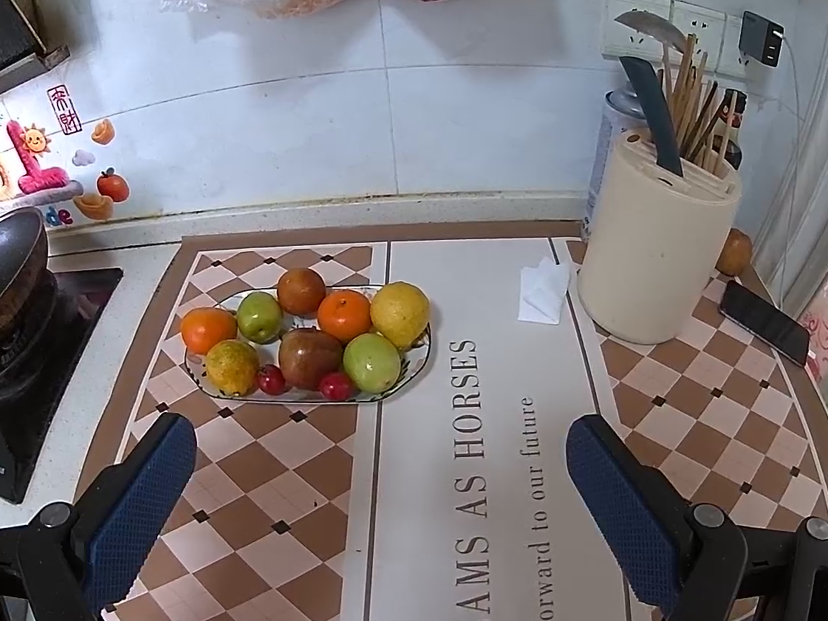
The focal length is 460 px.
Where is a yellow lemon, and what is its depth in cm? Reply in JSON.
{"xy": [399, 314], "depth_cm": 44.8}
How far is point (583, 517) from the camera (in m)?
0.343
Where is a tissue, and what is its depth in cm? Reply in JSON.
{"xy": [543, 289], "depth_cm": 50.8}
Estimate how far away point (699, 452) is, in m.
0.361
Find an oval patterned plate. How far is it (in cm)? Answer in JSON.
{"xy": [420, 359], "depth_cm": 45.6}
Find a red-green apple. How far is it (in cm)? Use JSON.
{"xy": [309, 357], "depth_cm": 42.9}
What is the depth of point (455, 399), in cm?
44.8
